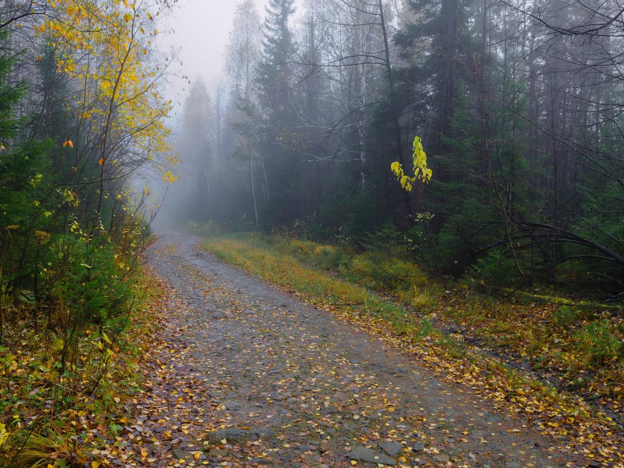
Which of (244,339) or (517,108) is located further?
(517,108)

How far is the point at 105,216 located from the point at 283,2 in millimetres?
21841

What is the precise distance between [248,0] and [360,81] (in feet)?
70.6

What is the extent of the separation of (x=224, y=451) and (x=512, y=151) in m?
10.1

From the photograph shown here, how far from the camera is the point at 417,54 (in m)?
16.3

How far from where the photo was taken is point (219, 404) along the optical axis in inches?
188

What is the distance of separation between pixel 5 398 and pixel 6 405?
148 mm

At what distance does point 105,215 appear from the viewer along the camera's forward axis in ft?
37.1

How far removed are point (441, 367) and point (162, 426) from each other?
13.5ft

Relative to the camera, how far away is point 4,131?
5928 millimetres

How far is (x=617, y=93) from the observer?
48.0 ft

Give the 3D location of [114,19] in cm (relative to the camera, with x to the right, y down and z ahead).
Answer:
(-411, -447, 848)

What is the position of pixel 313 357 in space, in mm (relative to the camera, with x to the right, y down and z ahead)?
(19, 1964, 6438)

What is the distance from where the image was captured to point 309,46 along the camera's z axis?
2585 centimetres

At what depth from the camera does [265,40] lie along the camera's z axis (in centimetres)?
3580

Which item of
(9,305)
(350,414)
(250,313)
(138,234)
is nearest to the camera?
(350,414)

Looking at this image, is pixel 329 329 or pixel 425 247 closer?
pixel 329 329

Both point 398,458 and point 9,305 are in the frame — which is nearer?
point 398,458

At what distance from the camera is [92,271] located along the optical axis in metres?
6.24

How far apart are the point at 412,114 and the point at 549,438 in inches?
582

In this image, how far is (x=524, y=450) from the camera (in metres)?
4.07

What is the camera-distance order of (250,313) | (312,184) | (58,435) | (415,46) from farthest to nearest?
1. (312,184)
2. (415,46)
3. (250,313)
4. (58,435)

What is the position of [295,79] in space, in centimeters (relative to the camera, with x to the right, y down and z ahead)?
(-112, -1054, 2759)
